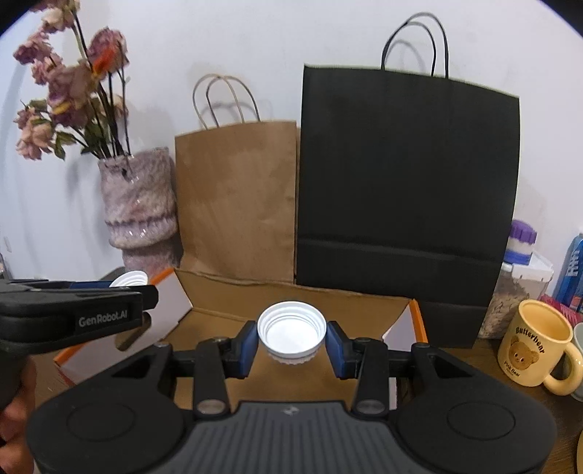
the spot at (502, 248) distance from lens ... 25 cm
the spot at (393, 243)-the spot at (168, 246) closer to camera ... the spot at (393, 243)
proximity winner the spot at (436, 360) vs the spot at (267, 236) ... the spot at (436, 360)
